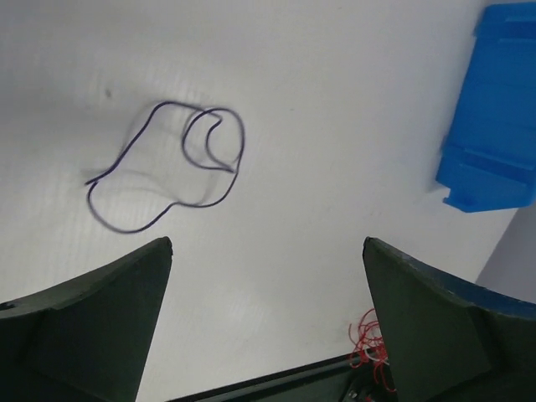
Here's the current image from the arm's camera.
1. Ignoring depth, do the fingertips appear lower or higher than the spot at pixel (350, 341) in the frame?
higher
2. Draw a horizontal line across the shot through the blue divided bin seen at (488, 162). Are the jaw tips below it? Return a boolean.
true
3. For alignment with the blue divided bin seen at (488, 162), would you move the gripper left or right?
right
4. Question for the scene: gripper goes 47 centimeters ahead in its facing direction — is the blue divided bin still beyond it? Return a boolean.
false
